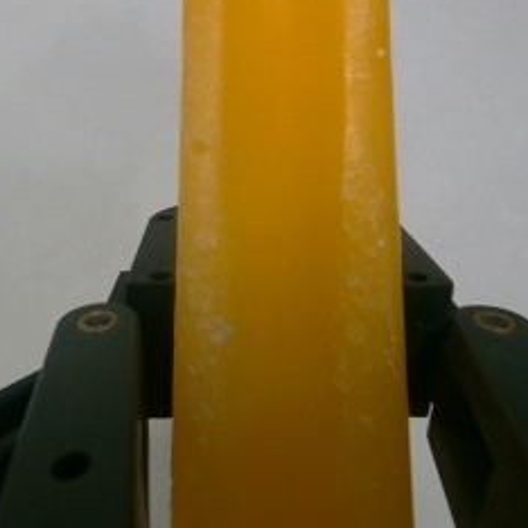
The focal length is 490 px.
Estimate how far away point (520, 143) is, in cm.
21.6
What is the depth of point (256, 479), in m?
0.068
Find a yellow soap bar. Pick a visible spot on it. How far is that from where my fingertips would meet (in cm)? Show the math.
Where the fingertips would meet: pixel (258, 236), depth: about 10.8 cm
Yellow soap bar: pixel (292, 420), depth: about 7.0 cm
Ahead = object depth - fingertip depth = 7.0 - 10.8 = -3.8 cm
Right of the fingertips: about 0.3 cm
Down from the fingertips: about 2.8 cm
Straight-line distance = sqrt(ahead^2 + right^2 + down^2) = sqrt((-3.8)^2 + 0.3^2 + 2.8^2) = 4.7 cm
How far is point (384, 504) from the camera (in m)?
0.068
